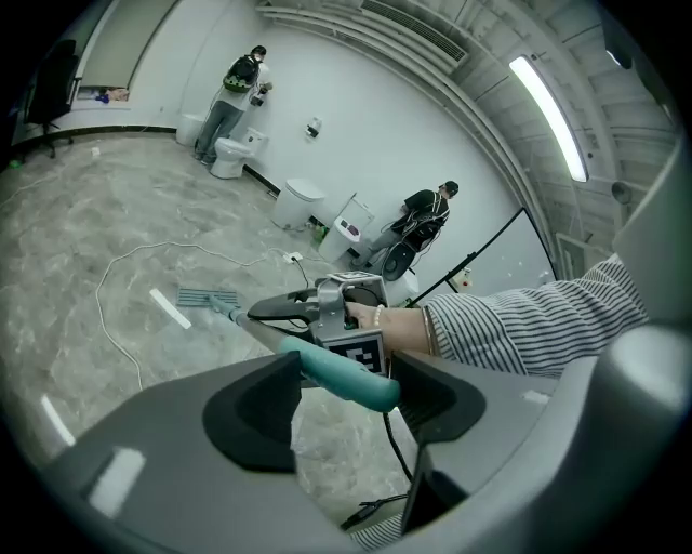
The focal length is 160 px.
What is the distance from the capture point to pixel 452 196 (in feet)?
4.94

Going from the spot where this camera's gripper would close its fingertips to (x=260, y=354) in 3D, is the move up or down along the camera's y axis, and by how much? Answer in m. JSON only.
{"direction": "down", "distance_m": 0.360}

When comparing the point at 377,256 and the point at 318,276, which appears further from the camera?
the point at 377,256

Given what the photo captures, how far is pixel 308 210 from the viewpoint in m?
1.75

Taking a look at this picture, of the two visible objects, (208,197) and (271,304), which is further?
(208,197)

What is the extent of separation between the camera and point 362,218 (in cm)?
191.2

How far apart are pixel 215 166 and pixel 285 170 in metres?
0.95

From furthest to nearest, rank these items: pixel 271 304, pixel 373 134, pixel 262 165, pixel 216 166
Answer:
pixel 262 165
pixel 373 134
pixel 216 166
pixel 271 304

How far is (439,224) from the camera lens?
4.867ft

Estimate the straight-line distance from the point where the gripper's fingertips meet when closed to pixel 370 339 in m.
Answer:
0.03

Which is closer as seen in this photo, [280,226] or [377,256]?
[280,226]

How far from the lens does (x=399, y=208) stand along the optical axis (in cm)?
207.2

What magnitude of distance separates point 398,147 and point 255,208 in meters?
1.89

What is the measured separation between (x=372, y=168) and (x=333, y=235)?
1068 mm

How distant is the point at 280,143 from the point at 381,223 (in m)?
1.85

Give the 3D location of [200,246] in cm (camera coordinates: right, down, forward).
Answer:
(-98.5, -19.8, 87.6)

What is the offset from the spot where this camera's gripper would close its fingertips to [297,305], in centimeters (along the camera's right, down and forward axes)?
(-6.8, -1.6, 8.3)

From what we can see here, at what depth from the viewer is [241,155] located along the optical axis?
4.824ft

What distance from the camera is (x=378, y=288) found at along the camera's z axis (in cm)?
22.9

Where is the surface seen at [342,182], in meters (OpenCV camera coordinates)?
(-0.064, -1.261, 2.032)

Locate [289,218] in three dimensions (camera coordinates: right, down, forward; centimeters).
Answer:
(-61.8, -61.7, 164.4)

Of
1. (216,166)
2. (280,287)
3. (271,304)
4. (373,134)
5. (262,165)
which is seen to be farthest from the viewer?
(262,165)

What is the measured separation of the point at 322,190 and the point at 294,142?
818 millimetres

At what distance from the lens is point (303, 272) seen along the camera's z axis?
1460 mm

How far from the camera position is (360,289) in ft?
0.72

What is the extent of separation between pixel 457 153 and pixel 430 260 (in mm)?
1569

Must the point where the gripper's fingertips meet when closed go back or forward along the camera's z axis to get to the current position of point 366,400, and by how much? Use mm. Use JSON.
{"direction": "back", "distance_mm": 39}
